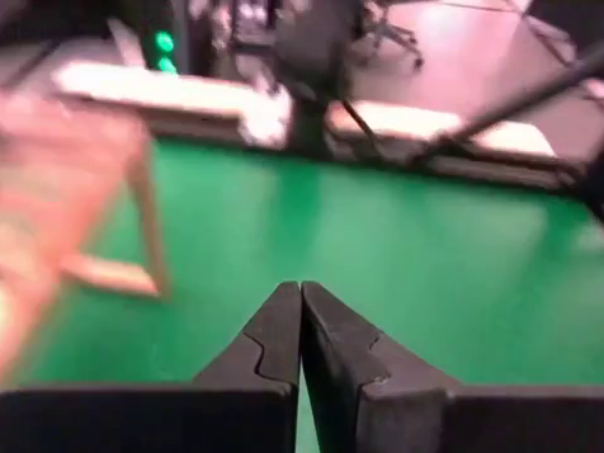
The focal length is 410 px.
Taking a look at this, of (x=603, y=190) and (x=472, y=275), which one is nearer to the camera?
(x=472, y=275)

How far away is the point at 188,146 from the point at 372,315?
330mm

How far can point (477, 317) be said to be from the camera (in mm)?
400

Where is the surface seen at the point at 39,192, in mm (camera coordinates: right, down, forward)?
(-132, -17, 196)

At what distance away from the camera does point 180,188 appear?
0.482 meters

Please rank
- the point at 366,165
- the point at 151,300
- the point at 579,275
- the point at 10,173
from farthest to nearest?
the point at 366,165 → the point at 579,275 → the point at 151,300 → the point at 10,173

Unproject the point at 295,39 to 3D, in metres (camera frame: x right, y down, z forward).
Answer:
(-0.008, -0.195, 0.432)

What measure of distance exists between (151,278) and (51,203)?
16.7 centimetres

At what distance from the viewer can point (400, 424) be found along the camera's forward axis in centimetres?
4.8

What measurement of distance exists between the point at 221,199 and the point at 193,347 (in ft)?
0.631

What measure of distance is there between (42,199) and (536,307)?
0.431 m

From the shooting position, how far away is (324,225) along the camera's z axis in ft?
1.529

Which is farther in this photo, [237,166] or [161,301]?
[237,166]

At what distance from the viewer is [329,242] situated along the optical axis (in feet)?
1.466

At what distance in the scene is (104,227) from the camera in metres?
0.419

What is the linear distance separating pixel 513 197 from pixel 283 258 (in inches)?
12.80

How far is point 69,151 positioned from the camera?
0.736ft

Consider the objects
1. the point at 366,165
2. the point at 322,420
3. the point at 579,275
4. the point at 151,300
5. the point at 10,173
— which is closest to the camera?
the point at 322,420

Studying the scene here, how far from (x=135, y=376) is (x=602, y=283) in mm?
472

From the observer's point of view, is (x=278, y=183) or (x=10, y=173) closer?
(x=10, y=173)

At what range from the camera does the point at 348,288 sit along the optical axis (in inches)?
15.93

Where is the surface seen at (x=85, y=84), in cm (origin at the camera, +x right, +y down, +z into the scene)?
(-33.6, -22.1, 61.0)

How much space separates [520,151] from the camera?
1.948 ft
